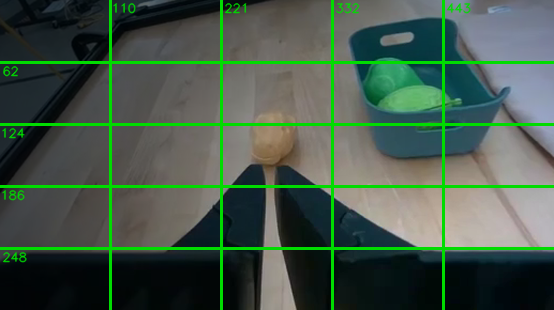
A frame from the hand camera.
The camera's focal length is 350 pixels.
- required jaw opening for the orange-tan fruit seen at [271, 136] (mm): 42
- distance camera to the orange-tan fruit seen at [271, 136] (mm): 316
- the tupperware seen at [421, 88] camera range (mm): 297
